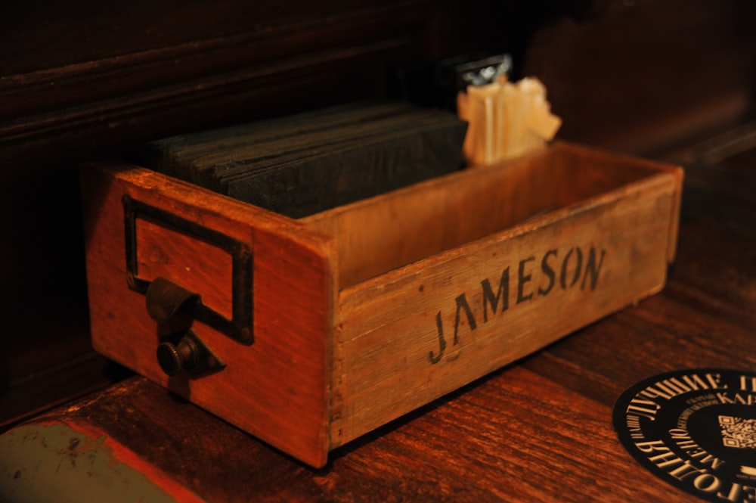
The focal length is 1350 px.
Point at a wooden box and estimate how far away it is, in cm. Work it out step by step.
Pixel: (367, 284)
Endpoints: (95, 320), (671, 243)
Size in pixels = sqrt((671 - 95)**2 + (320 - 243)**2) = 581 px
True size ~ 32.5 cm
Depth = focal length * true size / size in pixels = 1350 * 32.5 / 581 = 75.5 cm
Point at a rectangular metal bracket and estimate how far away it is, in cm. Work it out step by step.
Pixel: (211, 238)
Endpoints: (122, 200), (252, 314)
Size in pixels = sqrt((252 - 122)**2 + (314 - 200)**2) = 173 px
True size ~ 9.1 cm
Depth = focal length * true size / size in pixels = 1350 * 9.1 / 173 = 71.0 cm
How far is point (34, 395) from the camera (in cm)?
80.7
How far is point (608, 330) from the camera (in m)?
0.875
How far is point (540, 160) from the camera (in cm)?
94.1
